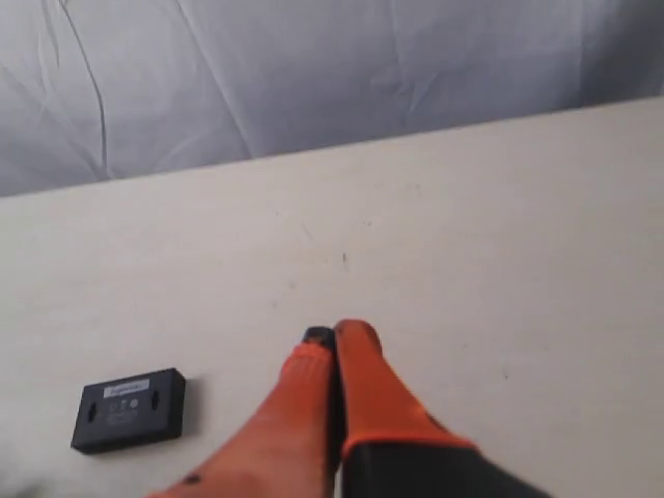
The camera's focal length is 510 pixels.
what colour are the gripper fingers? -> Orange-red and black
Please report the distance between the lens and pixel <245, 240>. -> 22 inches
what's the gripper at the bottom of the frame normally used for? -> It's used for grasping and holding objects.
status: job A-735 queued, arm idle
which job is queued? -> Job A-735 is queued.
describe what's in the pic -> A gripper points over a pale, lightly marked flat surface with a small dark rectangular box at the lower left and a greyish sheet-like backdrop behind.
